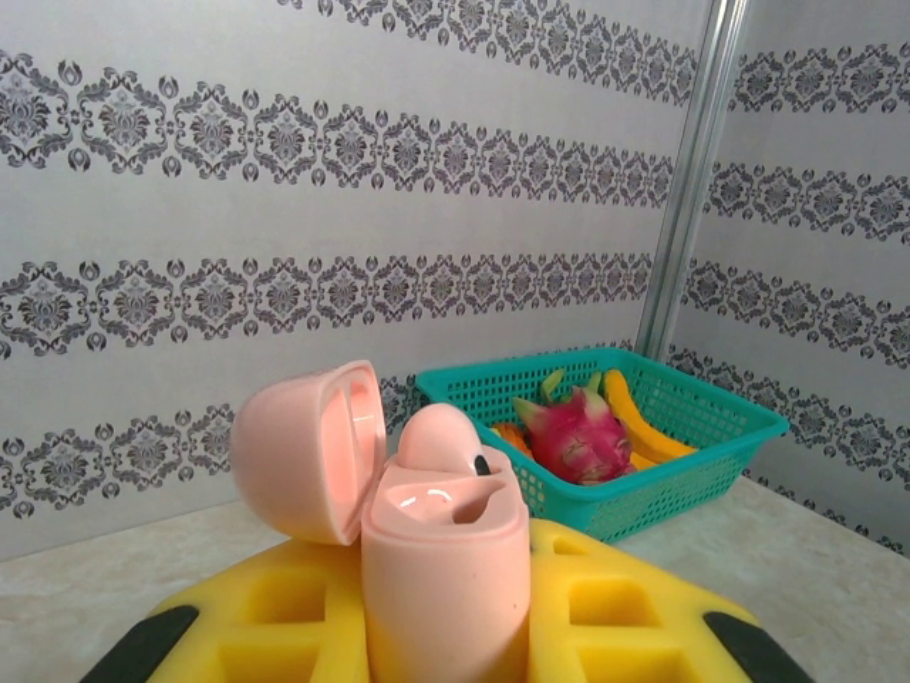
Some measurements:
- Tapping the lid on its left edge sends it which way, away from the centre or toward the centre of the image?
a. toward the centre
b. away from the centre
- a
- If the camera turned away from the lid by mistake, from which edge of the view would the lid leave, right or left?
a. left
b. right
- a
